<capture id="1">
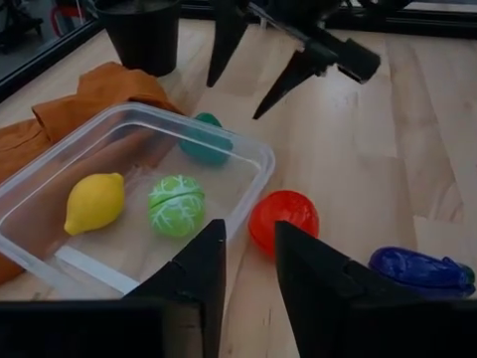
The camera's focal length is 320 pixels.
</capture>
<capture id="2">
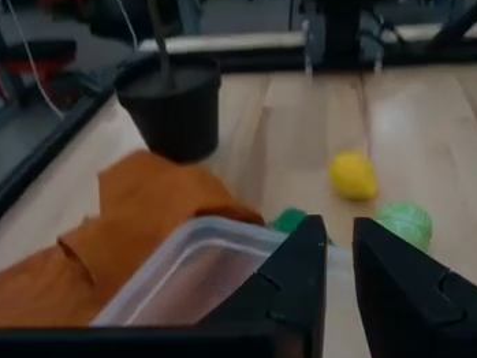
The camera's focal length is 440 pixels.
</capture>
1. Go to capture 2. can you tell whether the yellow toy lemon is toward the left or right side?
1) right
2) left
1
